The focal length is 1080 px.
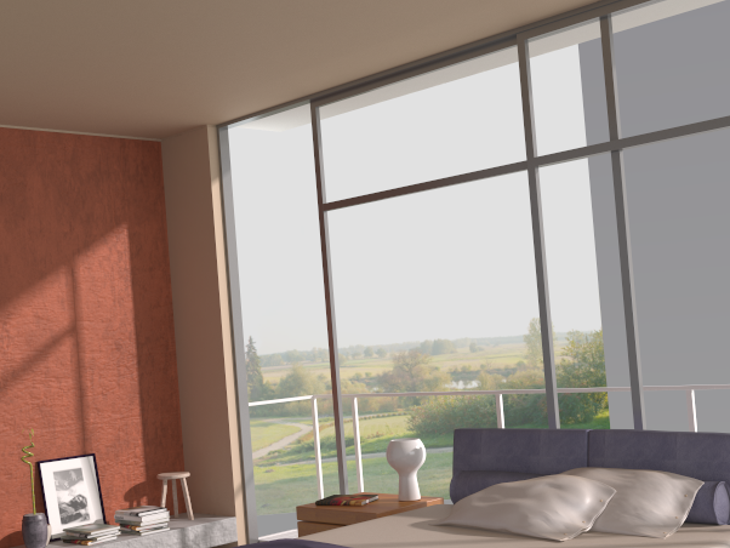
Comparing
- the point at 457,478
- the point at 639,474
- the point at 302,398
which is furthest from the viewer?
the point at 302,398

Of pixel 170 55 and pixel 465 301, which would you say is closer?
pixel 170 55

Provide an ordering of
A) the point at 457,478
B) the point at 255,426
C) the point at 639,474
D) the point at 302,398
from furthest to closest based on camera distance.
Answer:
the point at 255,426
the point at 302,398
the point at 457,478
the point at 639,474

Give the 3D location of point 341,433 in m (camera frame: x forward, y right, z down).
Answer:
(7.19, -0.16, 1.07)

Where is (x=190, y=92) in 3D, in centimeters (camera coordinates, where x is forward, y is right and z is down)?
(691, -112, -117)

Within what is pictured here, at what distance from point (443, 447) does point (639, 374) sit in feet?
64.4

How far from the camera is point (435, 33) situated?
6.10 m

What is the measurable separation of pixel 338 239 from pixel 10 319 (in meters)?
18.0

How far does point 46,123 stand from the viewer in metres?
7.38

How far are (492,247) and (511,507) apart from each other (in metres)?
20.8

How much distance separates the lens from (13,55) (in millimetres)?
5718

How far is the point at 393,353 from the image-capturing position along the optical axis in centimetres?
2503

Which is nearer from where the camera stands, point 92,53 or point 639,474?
point 639,474

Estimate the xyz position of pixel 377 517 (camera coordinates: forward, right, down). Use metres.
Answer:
(5.68, 0.07, 1.29)

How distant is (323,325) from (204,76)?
18.5 meters

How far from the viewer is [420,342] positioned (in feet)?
82.5

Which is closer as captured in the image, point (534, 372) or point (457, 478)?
point (457, 478)

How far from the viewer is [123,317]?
310 inches

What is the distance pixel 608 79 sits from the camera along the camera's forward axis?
19.1 feet

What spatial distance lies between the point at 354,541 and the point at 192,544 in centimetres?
286

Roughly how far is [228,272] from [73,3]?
317 cm

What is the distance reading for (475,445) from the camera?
5.83 m

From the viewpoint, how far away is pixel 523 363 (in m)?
25.4
